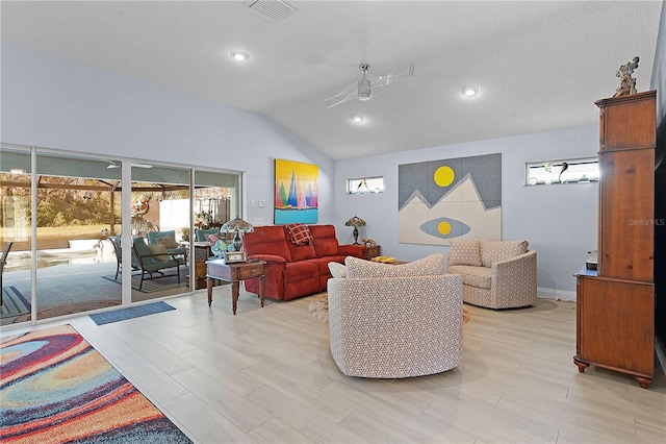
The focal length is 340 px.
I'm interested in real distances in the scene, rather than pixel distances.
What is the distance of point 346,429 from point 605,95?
186 inches

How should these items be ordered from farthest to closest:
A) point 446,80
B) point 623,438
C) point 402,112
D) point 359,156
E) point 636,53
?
point 359,156
point 402,112
point 446,80
point 636,53
point 623,438

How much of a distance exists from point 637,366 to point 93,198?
575 centimetres

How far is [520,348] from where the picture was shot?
309cm

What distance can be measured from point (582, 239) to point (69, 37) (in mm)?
6668

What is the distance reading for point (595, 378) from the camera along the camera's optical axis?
98.8 inches

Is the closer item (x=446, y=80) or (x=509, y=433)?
(x=509, y=433)

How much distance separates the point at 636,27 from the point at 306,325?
14.2ft

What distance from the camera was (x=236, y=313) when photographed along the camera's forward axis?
427 cm

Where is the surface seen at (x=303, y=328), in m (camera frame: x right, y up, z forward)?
(-0.32, -1.16, 3.66)

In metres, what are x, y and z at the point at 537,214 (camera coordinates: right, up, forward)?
(3.04, 0.12, 5.03)

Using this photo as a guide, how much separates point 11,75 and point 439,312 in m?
4.90

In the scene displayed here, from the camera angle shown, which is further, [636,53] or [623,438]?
[636,53]

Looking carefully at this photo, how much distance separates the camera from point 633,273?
7.98 ft

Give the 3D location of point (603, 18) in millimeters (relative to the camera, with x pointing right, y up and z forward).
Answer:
(2470, 1861, 3094)

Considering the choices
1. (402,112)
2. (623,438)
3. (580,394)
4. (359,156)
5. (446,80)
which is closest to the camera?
(623,438)

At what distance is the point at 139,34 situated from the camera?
3.47 meters

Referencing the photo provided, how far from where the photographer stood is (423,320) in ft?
8.03

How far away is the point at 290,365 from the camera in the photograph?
2.78m

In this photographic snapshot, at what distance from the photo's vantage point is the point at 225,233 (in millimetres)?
5641

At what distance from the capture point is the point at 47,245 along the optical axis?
3.97 m

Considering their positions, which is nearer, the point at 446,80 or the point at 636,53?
the point at 636,53

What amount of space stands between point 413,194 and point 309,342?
388 cm
